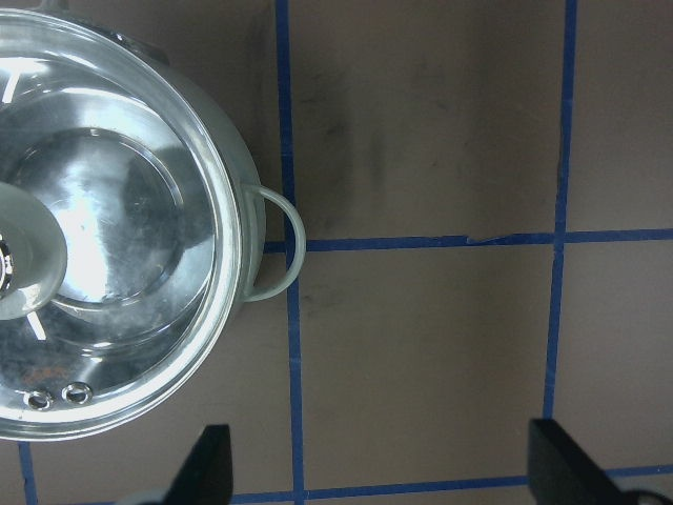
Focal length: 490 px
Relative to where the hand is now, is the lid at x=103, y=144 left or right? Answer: left
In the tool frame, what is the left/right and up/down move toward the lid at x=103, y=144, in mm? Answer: 181 to the left / 118 up
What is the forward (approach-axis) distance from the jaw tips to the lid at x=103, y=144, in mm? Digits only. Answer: 198
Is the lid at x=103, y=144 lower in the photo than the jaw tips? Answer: no
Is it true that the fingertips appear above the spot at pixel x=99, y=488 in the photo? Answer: yes
